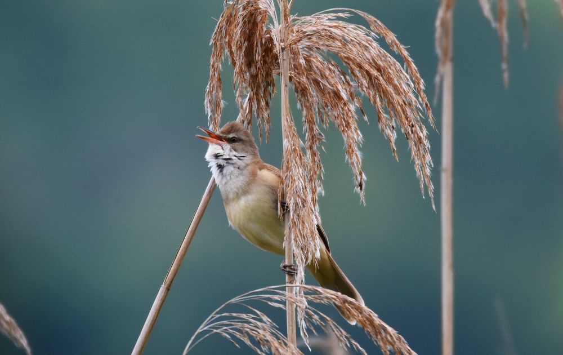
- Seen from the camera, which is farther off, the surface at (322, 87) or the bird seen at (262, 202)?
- The bird seen at (262, 202).
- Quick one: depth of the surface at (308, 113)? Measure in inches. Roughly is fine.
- 21 in.
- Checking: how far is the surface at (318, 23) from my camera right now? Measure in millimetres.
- 538 mm.
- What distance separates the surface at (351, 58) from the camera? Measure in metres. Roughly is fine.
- 0.53 m.
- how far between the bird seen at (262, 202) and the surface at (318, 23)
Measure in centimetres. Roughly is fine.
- 16 cm.
